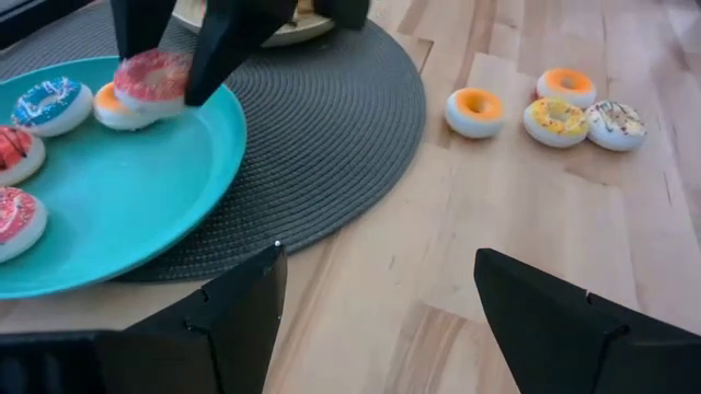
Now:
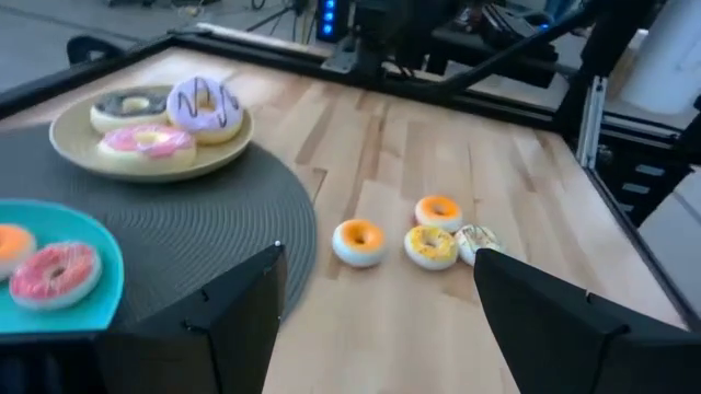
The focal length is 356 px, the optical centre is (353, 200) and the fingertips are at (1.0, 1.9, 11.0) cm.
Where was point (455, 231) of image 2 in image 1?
[586, 107]
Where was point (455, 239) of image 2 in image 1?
[585, 115]
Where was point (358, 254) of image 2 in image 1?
[473, 124]
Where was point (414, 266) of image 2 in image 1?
[534, 142]
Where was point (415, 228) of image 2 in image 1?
[539, 100]
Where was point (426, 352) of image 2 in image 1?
[546, 227]
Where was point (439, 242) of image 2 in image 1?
[566, 117]
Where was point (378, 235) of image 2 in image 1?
[496, 105]
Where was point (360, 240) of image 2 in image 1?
[476, 108]
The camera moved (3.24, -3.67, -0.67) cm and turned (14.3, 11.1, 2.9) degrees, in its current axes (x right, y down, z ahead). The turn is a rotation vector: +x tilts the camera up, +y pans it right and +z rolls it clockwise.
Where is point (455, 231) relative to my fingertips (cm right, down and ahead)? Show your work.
Same point in image 1: (586, 107)
Lens distortion: small
With the camera's turn undone = (586, 107) rotated by (-14.3, -11.1, -2.9) degrees = (490, 194)
Shift in y = 194 - 231 = -37 px
Pixels from centre = 194 - 200 = -6 px
Depth = (focal length * move down - pixels from centre * move ahead) / shift = (356 * (-3.67) - (-6) * (-0.67)) / (-37) = (-1306.52 - 4.02) / (-37) = -1310.54 / (-37) = 35.4 cm
Right of the camera = (x - centre x) * depth / focal length = (455 - 353) * 35.4 / 356 = 10.1 cm
Down from the camera = (y - centre y) * depth / focal length = (231 - 200) * 35.4 / 356 = 3.1 cm
Offset = (right, down, depth) - fingertips = (10.1, 3.1, 35.4) - (1.0, 1.9, 11.0) = (9.1, 1.2, 24.4) cm
Is that point where the fingertips would close? no
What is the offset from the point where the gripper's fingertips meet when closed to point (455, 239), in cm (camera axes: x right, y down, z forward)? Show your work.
Same point in image 1: (585, 115)
Lens distortion: small
With the camera's turn undone = (585, 115) rotated by (-14.3, -11.1, -2.9) degrees = (490, 201)
Shift in y = 201 - 239 = -38 px
Pixels from centre = 201 - 200 = 1 px
Depth = (focal length * move down - pixels from centre * move ahead) / shift = (356 * (-3.67) - 1 * (-0.67)) / (-38) = (-1306.52 - (-0.67)) / (-38) = -1305.85 / (-38) = 34.4 cm
Right of the camera = (x - centre x) * depth / focal length = (455 - 353) * 34.4 / 356 = 9.9 cm
Down from the camera = (y - centre y) * depth / focal length = (239 - 200) * 34.4 / 356 = 3.8 cm
Offset = (right, down, depth) - fingertips = (9.9, 3.8, 34.4) - (1.0, 1.9, 11.0) = (8.9, 1.9, 23.4) cm
Is that point where the fingertips would close? no
